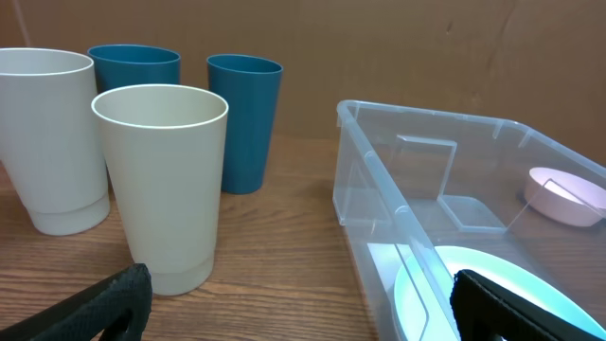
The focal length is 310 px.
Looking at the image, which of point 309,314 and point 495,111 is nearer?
point 309,314

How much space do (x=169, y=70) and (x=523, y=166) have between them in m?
0.465

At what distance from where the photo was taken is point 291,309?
0.911 ft

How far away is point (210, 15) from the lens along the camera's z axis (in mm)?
502

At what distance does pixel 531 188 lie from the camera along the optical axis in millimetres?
404

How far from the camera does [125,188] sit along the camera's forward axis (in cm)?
21.3

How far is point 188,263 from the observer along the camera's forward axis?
259 mm

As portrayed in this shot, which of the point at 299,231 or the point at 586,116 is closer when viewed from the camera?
the point at 299,231

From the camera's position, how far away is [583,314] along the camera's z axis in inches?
10.87

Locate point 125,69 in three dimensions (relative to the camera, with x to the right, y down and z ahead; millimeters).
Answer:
(-175, -99, 298)

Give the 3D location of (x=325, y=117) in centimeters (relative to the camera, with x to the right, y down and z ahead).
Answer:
(4.1, -10.5, 60.6)

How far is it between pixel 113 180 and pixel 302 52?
0.408 meters

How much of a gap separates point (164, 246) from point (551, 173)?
0.445 metres

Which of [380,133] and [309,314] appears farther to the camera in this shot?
[380,133]

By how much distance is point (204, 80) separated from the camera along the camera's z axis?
556mm

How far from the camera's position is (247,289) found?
289 millimetres

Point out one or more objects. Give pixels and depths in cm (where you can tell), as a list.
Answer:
- container wall (380, 205)
- cream cup (162, 180): 20.7 cm

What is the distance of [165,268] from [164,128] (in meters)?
0.126
